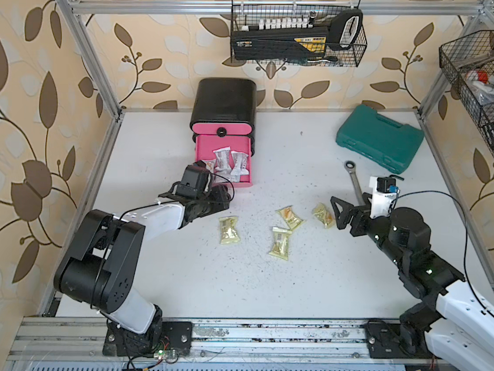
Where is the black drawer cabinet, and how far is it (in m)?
(228, 106), 1.013 m
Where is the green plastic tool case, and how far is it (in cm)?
(393, 143), 109.2 cm
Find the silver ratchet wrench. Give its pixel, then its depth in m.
(349, 165), 1.064 m
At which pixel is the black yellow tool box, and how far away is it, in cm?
(295, 42), 84.0 cm
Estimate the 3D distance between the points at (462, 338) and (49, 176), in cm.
102.4
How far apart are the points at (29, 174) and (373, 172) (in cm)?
97.8
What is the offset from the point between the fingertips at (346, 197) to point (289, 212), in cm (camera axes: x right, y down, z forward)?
-12.6, 6.6, 13.8
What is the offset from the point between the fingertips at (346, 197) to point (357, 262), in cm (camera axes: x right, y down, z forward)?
4.7, 18.5, 6.1
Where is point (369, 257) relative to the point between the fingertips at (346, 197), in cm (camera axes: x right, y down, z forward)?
8.4, 17.7, 7.5
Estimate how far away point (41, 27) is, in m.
0.850
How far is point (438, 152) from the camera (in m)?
1.163
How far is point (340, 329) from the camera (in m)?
0.771
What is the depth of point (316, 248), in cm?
89.6
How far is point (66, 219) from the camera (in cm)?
97.4
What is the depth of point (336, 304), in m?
0.812
